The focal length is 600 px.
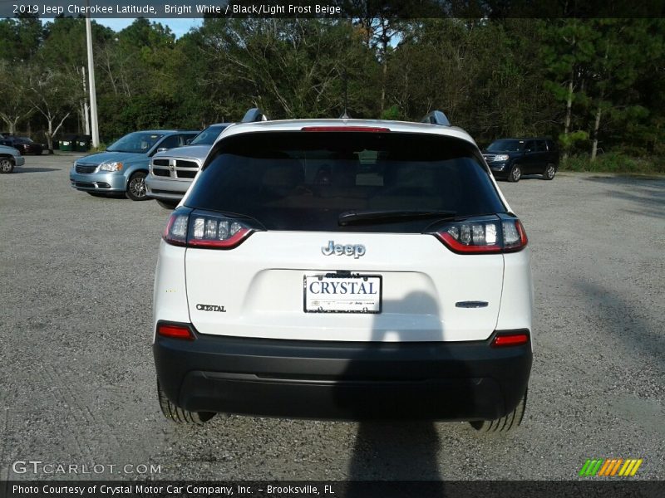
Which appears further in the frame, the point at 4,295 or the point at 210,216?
the point at 4,295

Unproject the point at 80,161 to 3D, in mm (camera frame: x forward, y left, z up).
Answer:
(14891, 6229, 2165)

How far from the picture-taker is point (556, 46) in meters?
33.4

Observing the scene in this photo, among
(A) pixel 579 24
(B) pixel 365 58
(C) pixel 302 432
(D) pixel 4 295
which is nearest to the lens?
(C) pixel 302 432

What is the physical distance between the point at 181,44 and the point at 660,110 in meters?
57.5

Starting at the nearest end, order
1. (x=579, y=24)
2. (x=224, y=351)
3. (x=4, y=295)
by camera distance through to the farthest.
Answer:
1. (x=224, y=351)
2. (x=4, y=295)
3. (x=579, y=24)

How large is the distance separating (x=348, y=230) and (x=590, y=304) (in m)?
4.45

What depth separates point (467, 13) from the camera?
142 feet

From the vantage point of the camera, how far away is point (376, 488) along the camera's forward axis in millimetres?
2893

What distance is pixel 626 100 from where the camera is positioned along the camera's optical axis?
34688mm

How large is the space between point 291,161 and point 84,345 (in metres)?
2.78

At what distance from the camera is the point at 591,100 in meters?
33.7

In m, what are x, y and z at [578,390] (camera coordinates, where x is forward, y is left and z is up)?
(4.07, -1.67, -0.96)

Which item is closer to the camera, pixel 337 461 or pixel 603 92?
pixel 337 461

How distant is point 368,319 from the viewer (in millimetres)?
2748

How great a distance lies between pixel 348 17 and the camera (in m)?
43.2

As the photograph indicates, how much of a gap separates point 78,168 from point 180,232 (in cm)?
1325

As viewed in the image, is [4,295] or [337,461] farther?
[4,295]

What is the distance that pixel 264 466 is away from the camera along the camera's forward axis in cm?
309

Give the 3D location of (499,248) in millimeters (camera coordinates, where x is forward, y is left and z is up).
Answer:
(2799, -777, 2)

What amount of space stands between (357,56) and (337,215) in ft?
126

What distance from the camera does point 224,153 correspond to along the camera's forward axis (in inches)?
121

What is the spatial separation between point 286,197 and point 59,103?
64294 millimetres
